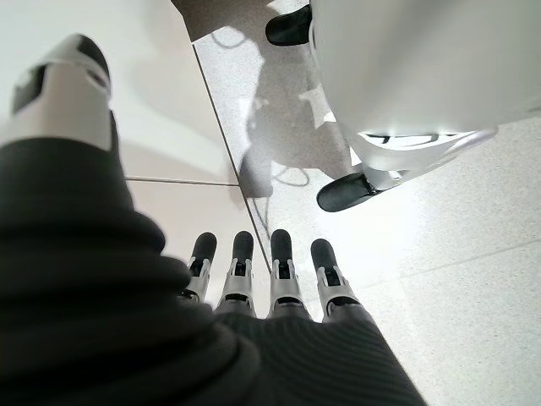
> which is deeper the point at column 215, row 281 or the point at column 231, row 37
The point at column 231, row 37.
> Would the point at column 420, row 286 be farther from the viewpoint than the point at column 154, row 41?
Yes
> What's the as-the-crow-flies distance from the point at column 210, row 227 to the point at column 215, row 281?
Around 6.3 cm.
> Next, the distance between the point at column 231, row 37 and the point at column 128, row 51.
Somewhere around 33.4 cm.
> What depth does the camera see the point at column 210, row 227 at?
Approximately 29.4 cm.
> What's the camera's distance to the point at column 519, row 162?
Roughly 41.9 cm from the viewpoint.
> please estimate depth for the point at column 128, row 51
It's about 25.7 cm away.
